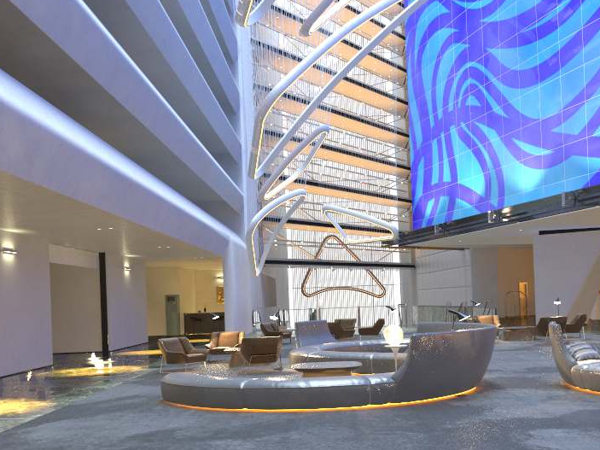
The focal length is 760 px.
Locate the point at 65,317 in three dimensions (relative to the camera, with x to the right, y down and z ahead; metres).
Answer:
(-8.13, 3.20, 26.24)

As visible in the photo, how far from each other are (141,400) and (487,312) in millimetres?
31335

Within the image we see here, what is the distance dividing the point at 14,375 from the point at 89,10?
28.8 feet

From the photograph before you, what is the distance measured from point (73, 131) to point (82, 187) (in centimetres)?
100

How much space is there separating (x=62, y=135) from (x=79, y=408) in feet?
14.1

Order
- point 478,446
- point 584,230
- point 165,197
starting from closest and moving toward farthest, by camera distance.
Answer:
point 478,446 → point 165,197 → point 584,230

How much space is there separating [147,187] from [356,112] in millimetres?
38054

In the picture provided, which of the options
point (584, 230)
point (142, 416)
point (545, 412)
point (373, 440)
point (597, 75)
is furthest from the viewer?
point (584, 230)

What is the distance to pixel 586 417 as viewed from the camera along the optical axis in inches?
339

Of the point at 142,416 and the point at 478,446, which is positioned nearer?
the point at 478,446

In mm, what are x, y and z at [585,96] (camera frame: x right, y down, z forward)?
(9952, -4451, 26620)

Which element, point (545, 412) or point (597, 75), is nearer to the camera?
point (545, 412)

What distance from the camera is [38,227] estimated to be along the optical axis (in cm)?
1793

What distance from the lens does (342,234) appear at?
131 feet

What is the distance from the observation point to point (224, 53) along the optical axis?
39.8m

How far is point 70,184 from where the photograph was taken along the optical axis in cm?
1315

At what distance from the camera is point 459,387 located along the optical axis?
10839mm

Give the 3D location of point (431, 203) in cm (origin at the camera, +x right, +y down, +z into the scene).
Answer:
(673, -108, 3878)

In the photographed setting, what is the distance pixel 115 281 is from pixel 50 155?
15822 mm

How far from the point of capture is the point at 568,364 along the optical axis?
440 inches

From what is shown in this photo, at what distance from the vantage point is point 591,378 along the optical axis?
34.6 ft

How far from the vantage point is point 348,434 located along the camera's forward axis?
27.0ft

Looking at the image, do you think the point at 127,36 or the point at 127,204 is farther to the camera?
the point at 127,36
